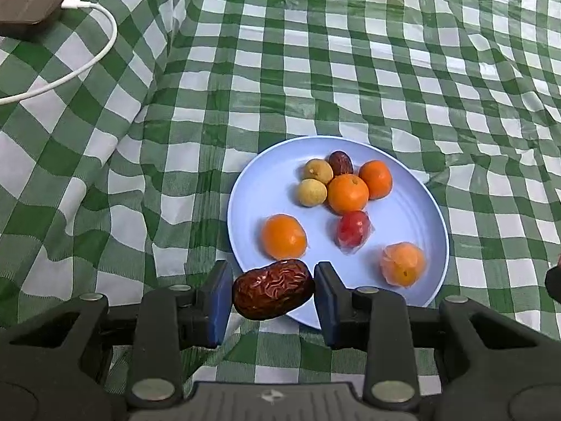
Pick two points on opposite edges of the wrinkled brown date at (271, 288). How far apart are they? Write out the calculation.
Physical size: about 1.9 cm
Opposite edges: (264, 266), (280, 315)
Size in pixels = sqrt((280 - 264)^2 + (315 - 266)^2) = 52 px
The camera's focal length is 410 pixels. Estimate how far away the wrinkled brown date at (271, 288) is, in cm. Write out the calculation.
Distance = focal length * physical size / size in pixels = 410 * 1.9 / 52 = 15.0 cm
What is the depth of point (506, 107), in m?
0.518
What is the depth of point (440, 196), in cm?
40.9
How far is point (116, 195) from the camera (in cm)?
30.4
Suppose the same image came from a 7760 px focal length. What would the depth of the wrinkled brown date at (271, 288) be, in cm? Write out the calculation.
Distance = focal length * physical size / size in pixels = 7760 * 1.9 / 52 = 283.5 cm
